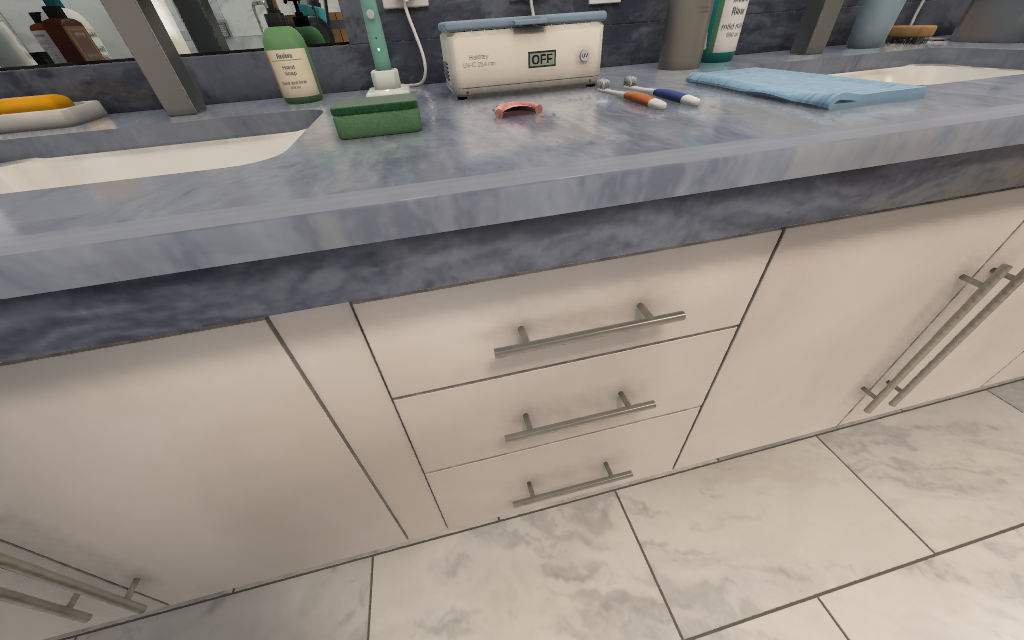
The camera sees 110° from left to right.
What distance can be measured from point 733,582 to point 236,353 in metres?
1.008

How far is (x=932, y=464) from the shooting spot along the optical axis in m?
0.937

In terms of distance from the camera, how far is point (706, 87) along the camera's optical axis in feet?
1.784

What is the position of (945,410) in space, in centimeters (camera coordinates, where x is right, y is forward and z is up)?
(127.5, 105.5, -26.6)

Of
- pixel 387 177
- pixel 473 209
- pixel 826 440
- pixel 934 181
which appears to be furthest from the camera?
pixel 826 440

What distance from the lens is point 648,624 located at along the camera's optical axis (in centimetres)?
72.4

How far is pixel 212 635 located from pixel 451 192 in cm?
106.6

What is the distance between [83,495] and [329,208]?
0.546m

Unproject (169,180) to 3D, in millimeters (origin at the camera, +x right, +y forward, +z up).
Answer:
(-311, 326, 127)

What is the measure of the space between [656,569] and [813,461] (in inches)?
21.39

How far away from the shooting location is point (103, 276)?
246 millimetres

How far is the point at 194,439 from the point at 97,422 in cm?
8.6

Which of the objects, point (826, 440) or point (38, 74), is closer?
point (38, 74)

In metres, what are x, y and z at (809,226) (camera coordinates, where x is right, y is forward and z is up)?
(0.374, 0.450, 0.117)

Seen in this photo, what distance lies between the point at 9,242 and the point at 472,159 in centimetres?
32.4

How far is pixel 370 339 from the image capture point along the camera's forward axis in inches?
15.91

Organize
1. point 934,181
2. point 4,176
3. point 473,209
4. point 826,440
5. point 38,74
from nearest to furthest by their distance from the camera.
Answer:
point 473,209 < point 934,181 < point 4,176 < point 38,74 < point 826,440

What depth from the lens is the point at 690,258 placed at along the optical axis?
17.25 inches

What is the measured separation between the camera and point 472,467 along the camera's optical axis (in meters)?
0.622

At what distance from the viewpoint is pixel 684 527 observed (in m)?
0.855

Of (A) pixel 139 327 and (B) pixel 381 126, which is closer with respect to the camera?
(A) pixel 139 327

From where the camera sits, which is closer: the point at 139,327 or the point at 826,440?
the point at 139,327

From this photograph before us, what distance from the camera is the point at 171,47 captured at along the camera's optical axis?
0.577 meters
